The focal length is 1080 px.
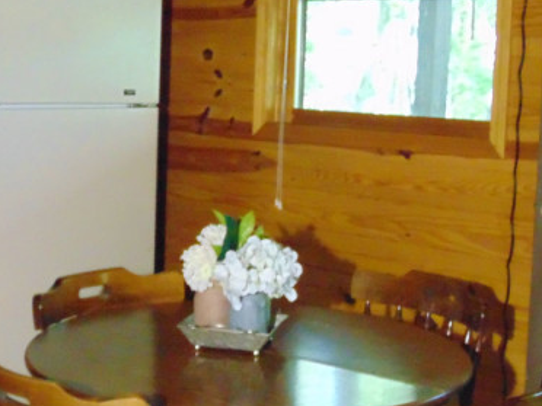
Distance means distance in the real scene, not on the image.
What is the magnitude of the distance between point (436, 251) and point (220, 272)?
49.2 inches

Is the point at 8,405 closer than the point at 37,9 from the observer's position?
Yes

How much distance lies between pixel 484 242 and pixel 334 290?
0.58m

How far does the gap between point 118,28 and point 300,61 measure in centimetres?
61

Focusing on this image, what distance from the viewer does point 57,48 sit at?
3.29 metres

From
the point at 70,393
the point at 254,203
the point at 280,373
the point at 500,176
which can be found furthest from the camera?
the point at 254,203

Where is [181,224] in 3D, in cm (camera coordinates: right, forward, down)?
(-33, 393, 8)

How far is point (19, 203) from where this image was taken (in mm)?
3253

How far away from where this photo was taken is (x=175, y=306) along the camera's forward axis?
8.39 feet

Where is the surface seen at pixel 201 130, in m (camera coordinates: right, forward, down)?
(-0.25, 3.83, -0.26)

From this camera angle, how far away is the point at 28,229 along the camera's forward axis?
10.8 feet

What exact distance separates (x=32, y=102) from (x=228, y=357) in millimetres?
1422

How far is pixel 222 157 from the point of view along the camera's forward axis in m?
3.76

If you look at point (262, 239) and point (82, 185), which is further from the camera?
point (82, 185)

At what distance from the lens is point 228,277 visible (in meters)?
2.09

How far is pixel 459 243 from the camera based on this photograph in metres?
3.13

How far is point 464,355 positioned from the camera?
221cm

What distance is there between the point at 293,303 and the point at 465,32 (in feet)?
3.17

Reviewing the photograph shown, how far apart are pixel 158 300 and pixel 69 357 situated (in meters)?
0.64

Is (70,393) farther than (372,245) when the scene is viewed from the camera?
No

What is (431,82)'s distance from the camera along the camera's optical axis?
10.6 ft

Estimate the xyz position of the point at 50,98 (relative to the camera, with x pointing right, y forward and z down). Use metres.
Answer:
(-0.68, 3.29, -0.32)

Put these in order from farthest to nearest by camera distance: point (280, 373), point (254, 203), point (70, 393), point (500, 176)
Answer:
point (254, 203)
point (500, 176)
point (280, 373)
point (70, 393)
